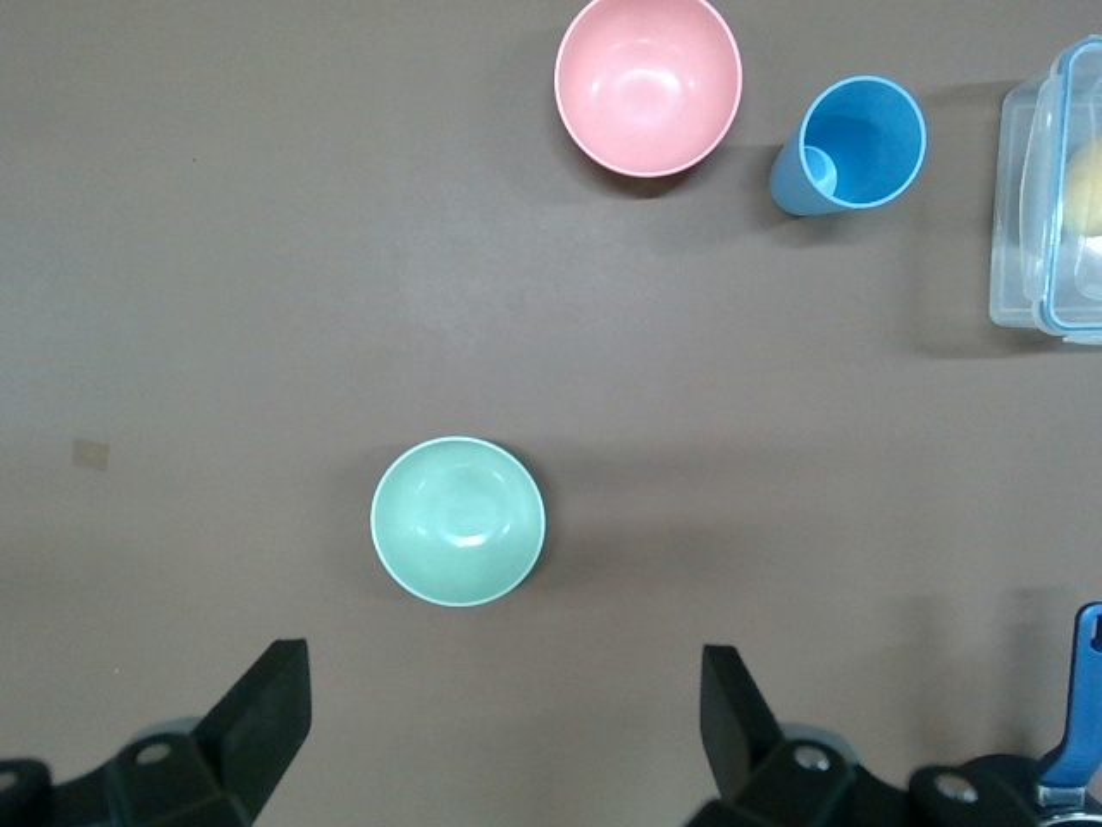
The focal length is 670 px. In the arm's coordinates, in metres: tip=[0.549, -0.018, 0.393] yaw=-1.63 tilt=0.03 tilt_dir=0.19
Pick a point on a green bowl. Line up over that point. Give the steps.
Green bowl: at (460, 522)
Going straight down, the gripper lands at: (541, 446)
Error right in the picture: about -0.069 m
Error up in the picture: about -0.063 m
Picture right, in the arm's axes = (cos(yaw), sin(yaw)) = (cos(-1.63), sin(-1.63)) = (-0.059, -0.998)
Picture up, in the arm's axes = (-sin(yaw), cos(yaw)) = (0.998, -0.059)
Move = error right * picture right + error up * picture up = -0.069 * (-0.059, -0.998) + (-0.063) * (0.998, -0.059) = (-0.059, 0.073) m
Target = tip + move = (0.549, -0.018) + (-0.059, 0.073) = (0.490, 0.055) m
Distance to move = sqrt((-0.059)^2 + 0.073^2) = 0.094 m
Already lined up (within 0.02 m)? 0.094 >= 0.02, so no
